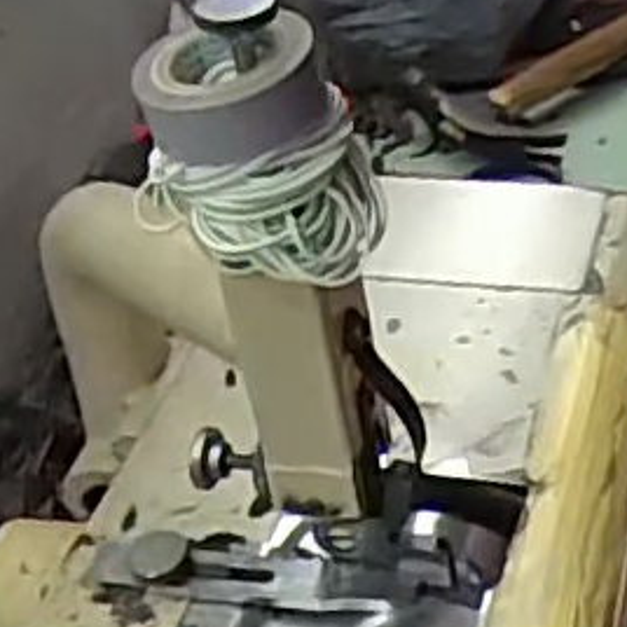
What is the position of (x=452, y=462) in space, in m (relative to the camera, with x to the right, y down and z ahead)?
(0.059, 0.063, 0.553)

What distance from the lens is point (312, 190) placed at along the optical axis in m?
0.38

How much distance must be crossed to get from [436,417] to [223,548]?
110 mm

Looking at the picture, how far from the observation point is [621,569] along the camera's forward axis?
52.1 cm

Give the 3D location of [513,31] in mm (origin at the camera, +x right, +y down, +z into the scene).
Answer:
(161, -226, 1062)

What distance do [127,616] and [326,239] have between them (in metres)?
0.20

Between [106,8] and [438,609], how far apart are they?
0.61 metres

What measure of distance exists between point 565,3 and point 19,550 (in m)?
0.72

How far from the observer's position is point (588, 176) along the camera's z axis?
963 millimetres

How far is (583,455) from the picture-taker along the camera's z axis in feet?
1.77

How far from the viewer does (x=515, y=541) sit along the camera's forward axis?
0.51m

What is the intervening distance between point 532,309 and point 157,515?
0.659 feet

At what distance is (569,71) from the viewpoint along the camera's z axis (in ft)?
3.35

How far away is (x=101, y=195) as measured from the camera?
532 mm

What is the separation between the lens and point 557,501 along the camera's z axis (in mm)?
521

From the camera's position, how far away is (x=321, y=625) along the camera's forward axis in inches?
19.64

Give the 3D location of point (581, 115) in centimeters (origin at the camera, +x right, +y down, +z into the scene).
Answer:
(20.7, -15.3, 101.3)

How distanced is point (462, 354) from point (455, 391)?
2.7 cm
